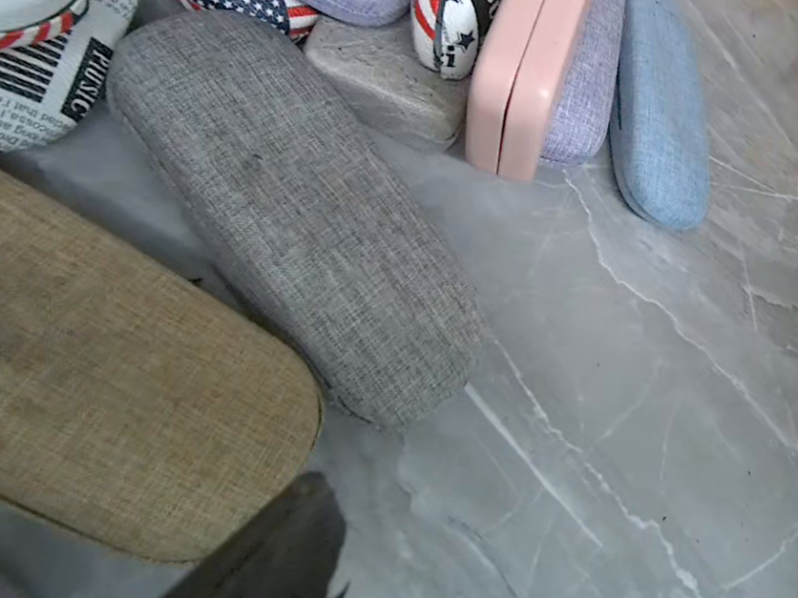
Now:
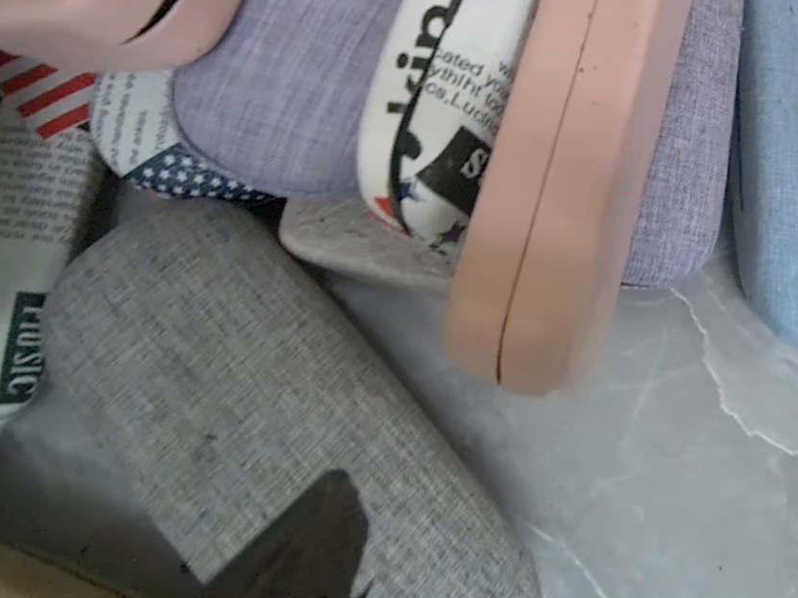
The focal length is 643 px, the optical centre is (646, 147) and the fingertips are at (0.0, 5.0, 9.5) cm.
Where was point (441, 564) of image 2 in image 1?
[425, 271]
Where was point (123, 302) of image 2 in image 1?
[192, 55]
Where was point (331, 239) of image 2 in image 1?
[345, 62]
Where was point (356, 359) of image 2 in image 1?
[366, 134]
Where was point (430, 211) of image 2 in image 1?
[462, 13]
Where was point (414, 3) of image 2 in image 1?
out of view
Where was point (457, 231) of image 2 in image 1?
[473, 35]
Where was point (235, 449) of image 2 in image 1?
[275, 168]
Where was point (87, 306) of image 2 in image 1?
[161, 52]
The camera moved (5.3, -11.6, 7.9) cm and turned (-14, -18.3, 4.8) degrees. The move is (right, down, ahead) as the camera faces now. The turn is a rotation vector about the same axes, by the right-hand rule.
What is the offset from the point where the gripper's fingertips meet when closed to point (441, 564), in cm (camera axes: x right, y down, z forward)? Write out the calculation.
Match in image 1: (425, 271)
Lens distortion: small
With the camera's turn undone = (425, 271) rotated by (14, 18.3, -4.8) degrees = (645, 117)
Shift in y = 117 - 564 = -447 px
Pixels from centre = 117 - 147 = -30 px
Depth = (focal length * move down - pixels from centre * move ahead) / shift = (643 * (-11.6) - (-30) * 7.9) / (-447) = (-7458.8 - (-237)) / (-447) = -7221.8 / (-447) = 16.2 cm
Right of the camera ≈ -5.2 cm
Down from the camera ≈ 9.8 cm
Offset = (right, down, depth) - fingertips = (-5.2, 9.8, 16.2) - (0.0, 5.0, 9.5) = (-5.2, 4.8, 6.7) cm
Is that point where the fingertips would close? no
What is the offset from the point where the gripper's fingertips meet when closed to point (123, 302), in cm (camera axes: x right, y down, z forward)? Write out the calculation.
Match in image 1: (192, 55)
Lens distortion: small
With the camera's turn undone = (192, 55) rotated by (14, 18.3, -4.8) degrees = (424, -60)
Shift in y = -60 - 302 = -362 px
Pixels from centre = -60 - 147 = -207 px
Depth = (focal length * move down - pixels from centre * move ahead) / shift = (643 * (-11.6) - (-207) * 7.9) / (-362) = (-7458.8 - (-1635.3)) / (-362) = -5823.5 / (-362) = 16.1 cm
Right of the camera ≈ -13.1 cm
Down from the camera ≈ 3.6 cm
Offset = (right, down, depth) - fingertips = (-13.1, 3.6, 16.1) - (0.0, 5.0, 9.5) = (-13.1, -1.4, 6.6) cm
Is that point where the fingertips would close? no
